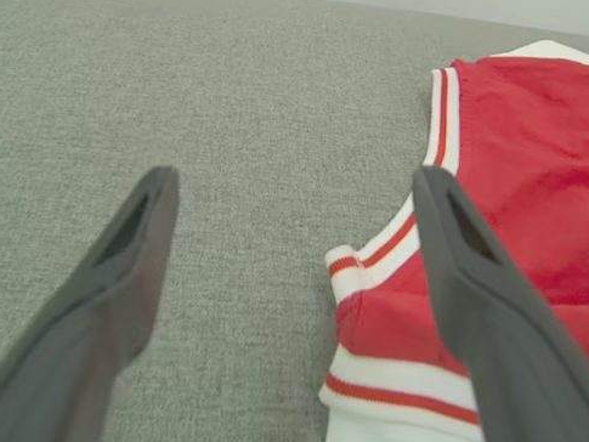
Q1. Please tell me whether the point at (30,164) or the point at (357,419) is farther from the camera. Format: JSON
A1. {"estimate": "point at (30,164)"}

Q2. Checking: how far is the point at (559,207) from my camera right now? Use cm. Format: JSON
A2. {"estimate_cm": 23.7}

Q3. The point at (346,307): less than 9.5 cm from camera? Format: JSON
A3. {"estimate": false}

Q4. depth of the point at (502,107) relative to the point at (422,386), how much more
Use cm. Format: JSON
A4. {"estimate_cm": 10.5}

